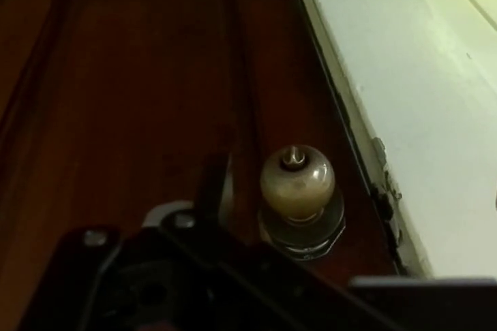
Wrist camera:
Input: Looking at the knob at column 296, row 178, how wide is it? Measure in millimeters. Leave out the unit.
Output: 52
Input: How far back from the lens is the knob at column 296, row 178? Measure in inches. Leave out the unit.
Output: 13.4
